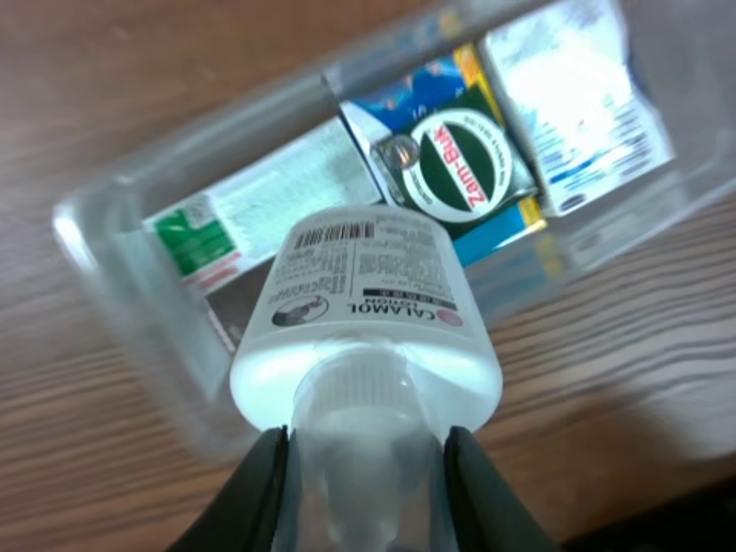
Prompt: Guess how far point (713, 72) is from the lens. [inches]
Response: I'd estimate 12.9 in.

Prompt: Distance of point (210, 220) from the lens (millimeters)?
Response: It's 261 mm away.

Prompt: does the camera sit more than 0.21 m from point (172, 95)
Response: Yep.

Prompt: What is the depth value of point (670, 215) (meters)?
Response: That's 0.335 m.

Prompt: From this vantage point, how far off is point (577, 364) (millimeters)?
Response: The depth is 339 mm.

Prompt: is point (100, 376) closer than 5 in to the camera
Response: Nope.

